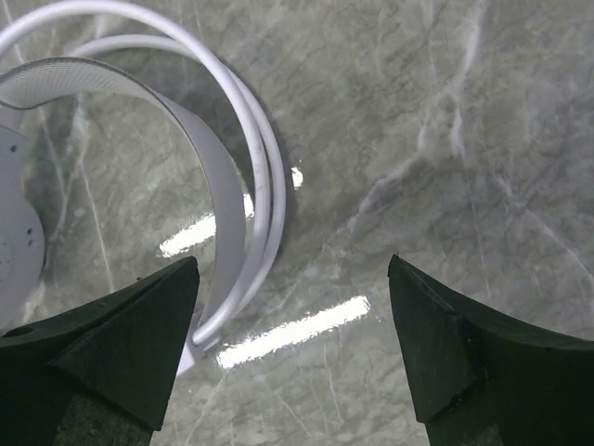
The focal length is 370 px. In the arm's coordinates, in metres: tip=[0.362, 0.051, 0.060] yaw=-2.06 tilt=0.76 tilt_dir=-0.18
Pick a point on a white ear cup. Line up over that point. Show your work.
White ear cup: pixel (21, 231)
Spot straight below the gripper: (320, 240)
Offset right in the picture ≈ -0.186 m
Offset up in the picture ≈ 0.000 m
Picture right, in the arm's axes = (cos(yaw), sin(yaw)) = (cos(-2.06), sin(-2.06)) = (-0.470, -0.883)
Picture up, in the arm's axes = (-sin(yaw), cos(yaw)) = (0.883, -0.470)
Move = offset right * picture right + offset up * picture up = -0.186 * (-0.470, -0.883) + 0.000 * (0.883, -0.470) = (0.087, 0.164) m
Goal = tip + move = (0.362, 0.051) + (0.087, 0.164) = (0.449, 0.215) m
Distance to move = sqrt(0.087^2 + 0.164^2) = 0.186 m
Already lined up (within 0.02 m)? 0.186 >= 0.02, so no
